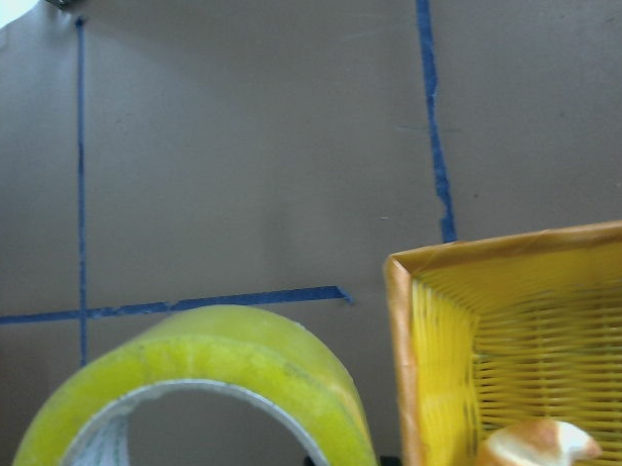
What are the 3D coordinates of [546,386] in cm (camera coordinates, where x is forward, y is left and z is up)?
(28.2, -14.3, -9.3)

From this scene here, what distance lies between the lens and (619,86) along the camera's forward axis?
0.290m

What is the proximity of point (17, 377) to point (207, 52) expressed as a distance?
436 millimetres

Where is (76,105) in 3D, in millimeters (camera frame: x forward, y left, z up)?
(551, 276, 150)

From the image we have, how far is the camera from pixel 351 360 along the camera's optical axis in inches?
13.95

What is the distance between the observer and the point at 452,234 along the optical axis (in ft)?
1.078

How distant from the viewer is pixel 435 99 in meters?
0.345

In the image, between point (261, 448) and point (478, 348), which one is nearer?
point (478, 348)

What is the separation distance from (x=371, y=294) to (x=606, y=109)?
0.196 m

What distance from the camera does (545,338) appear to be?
11.24 inches

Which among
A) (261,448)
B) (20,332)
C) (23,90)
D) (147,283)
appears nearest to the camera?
(261,448)

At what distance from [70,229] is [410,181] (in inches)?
15.54

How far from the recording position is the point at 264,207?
16.07 inches

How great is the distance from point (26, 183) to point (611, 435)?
0.640 metres

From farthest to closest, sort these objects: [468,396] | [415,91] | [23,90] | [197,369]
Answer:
[23,90], [415,91], [468,396], [197,369]

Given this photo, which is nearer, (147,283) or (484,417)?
(484,417)

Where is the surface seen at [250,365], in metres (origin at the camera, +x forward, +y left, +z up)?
(0.108, 0.014, -0.031)

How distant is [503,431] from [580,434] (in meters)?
0.039

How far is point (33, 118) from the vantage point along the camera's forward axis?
59.1cm

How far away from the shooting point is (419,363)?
266 mm

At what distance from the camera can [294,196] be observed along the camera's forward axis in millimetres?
395

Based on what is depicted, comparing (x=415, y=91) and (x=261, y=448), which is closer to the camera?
(x=415, y=91)

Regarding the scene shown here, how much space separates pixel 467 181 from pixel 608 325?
0.124m
